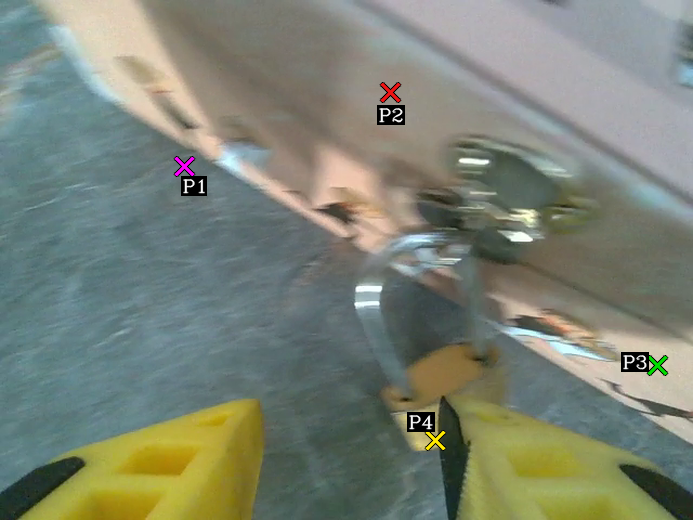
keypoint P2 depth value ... 6 cm.
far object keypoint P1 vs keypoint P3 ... Keypoint P1.
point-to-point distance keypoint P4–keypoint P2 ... 9 cm.
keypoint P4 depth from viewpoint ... 11 cm.
